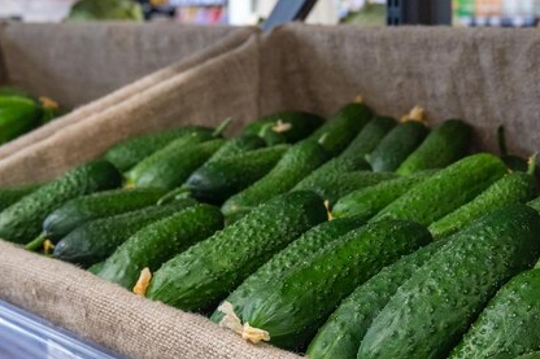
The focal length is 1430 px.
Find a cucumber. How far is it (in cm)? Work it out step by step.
Position in the image: (329, 281)
Edge pixels: (256, 331), (414, 223)
Size in pixels = √((414 − 256)² + (331 − 223)²) = 191 px
Physical size ≈ 11.3 cm
Depth = focal length × physical size ÷ size in pixels = 1430 × 11.3 ÷ 191 = 84.6 cm
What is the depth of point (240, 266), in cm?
90.2
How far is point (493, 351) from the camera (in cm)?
76.0
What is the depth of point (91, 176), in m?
1.133
